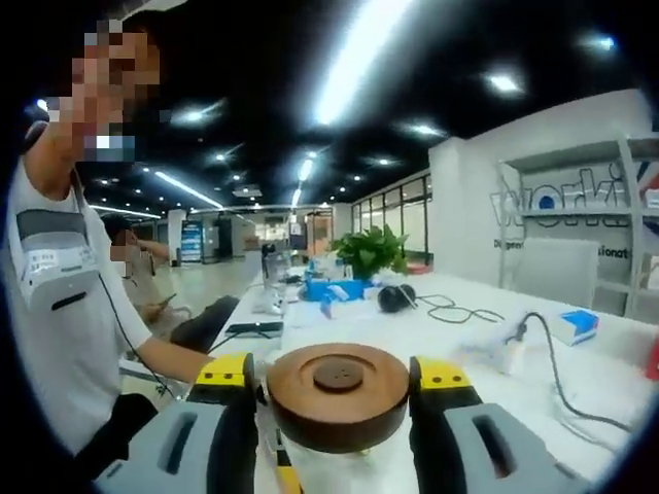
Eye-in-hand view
The round brown lid seen at (337, 394) and the surface at (254, 186): which is further from the camera? the surface at (254, 186)
Measure the surface at (298, 196) to the round brown lid seen at (337, 394), straight line. A rough figure will do. 5.6 m
From the camera, how far is the surface at (404, 81)? A rough figure will do. 1.8 m
Depth of the surface at (213, 222) from the viewer? A rough figure will do. 4.9 m
the surface at (404, 165) vs the surface at (379, 115), which is further away the surface at (404, 165)
Where along the depth axis is the surface at (187, 241), counting from the camera? A rough figure will do. 4.7 m
Depth reading at the surface at (298, 196)? A rough figure will do. 5.3 m
